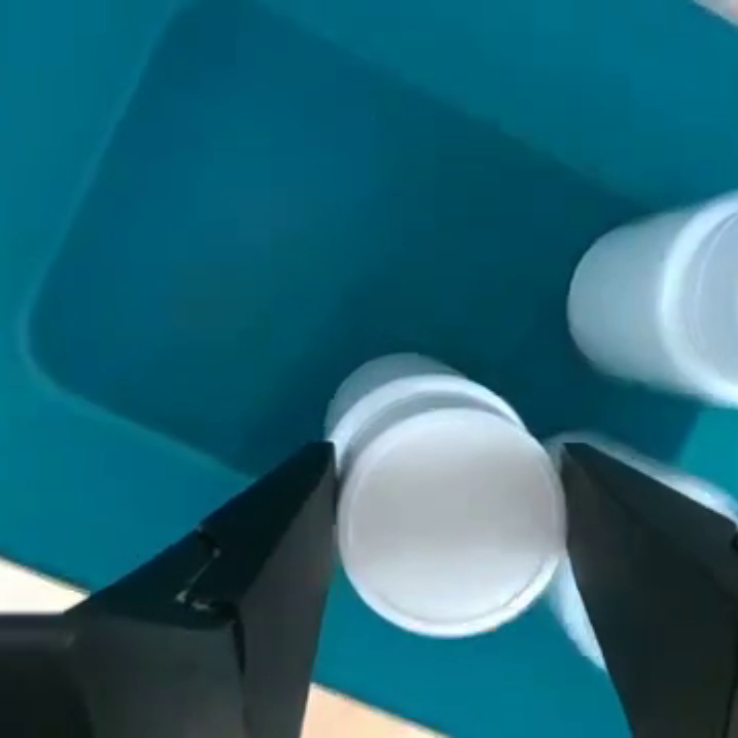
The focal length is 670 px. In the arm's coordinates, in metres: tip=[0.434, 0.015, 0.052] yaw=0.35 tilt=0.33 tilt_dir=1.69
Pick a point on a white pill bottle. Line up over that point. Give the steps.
White pill bottle: at (443, 511)
Going straight down, the gripper lands at: (462, 478)
Gap right in the image ≈ -0.004 m
Gap up in the image ≈ -0.004 m
Image right, in the arm's axes = (cos(yaw), sin(yaw)) = (cos(0.35), sin(0.35)) = (0.939, 0.343)
Image up, in the arm's axes = (-sin(yaw), cos(yaw)) = (-0.343, 0.939)
Move = gap right × image right + gap up × image up = -0.004 × (0.939, 0.343) + (-0.004) × (-0.343, 0.939) = (-0.002, -0.005) m
Goal = tip + move = (0.434, 0.015) + (-0.002, -0.005) = (0.432, 0.010) m
Length of the move = √((-0.002)² + (-0.005)²) = 0.005 m
Lined up before the move (within 0.02 m)? 0.005 < 0.02, so yes
